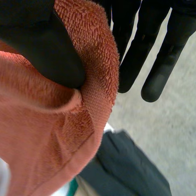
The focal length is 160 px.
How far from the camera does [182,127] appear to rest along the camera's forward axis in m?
0.668

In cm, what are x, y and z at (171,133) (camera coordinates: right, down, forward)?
(32.0, 15.3, 68.7)

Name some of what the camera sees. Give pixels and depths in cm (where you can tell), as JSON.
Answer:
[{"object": "towel", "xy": [33, 135]}, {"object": "dark grey cloth", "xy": [127, 167], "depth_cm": 30.8}]

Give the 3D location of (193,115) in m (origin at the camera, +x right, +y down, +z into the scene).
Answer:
(0.389, 0.071, 0.644)

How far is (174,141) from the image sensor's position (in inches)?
27.29

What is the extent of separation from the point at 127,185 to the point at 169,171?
1.784 feet

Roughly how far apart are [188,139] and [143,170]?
0.476 meters

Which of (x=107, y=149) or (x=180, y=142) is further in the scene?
(x=180, y=142)

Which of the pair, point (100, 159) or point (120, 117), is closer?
point (100, 159)

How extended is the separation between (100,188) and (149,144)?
19.24 inches

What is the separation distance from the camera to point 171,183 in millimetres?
742

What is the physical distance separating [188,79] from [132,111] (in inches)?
10.23

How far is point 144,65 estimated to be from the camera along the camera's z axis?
653mm

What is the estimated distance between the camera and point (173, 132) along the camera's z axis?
68.5 centimetres

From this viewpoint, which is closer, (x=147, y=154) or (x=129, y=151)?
(x=129, y=151)

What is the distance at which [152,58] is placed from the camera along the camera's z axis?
639 mm

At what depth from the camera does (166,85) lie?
2.118 ft

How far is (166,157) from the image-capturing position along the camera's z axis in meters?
0.720
